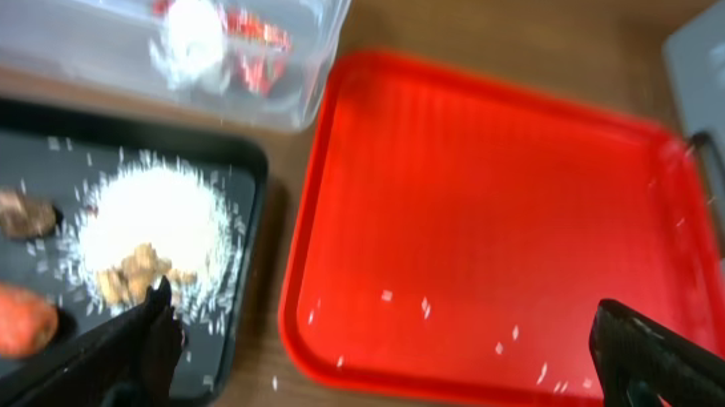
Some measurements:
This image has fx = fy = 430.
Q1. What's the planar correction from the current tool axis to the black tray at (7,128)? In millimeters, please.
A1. It's 282 mm left and 41 mm down in the gripper's frame.

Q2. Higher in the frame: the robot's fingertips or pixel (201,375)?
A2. The robot's fingertips are higher in the frame.

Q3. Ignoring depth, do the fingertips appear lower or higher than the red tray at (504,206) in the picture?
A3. The fingertips are lower in the picture.

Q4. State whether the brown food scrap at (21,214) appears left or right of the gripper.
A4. Easy: left.

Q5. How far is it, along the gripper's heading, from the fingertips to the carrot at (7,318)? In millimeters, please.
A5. It's 112 mm.

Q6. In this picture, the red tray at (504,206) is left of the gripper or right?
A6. right

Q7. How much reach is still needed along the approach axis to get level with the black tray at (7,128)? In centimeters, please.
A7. I'd say 22.9 cm.

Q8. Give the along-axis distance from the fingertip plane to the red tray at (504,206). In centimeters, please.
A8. Estimated 27.4 cm.

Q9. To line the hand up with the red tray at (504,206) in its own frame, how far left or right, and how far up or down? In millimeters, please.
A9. In the gripper's frame, pointing the fingers straight at the red tray at (504,206) calls for a shift of 112 mm right and 135 mm down.

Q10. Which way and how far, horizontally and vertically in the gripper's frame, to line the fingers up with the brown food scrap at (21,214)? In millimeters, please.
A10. Go 231 mm left and 74 mm down.

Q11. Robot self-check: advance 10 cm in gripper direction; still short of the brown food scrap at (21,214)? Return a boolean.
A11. true

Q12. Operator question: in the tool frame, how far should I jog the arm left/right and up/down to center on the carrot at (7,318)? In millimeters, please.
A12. In the end effector's frame, pointing the fingers straight at the carrot at (7,318) calls for a shift of 217 mm left and 113 mm down.

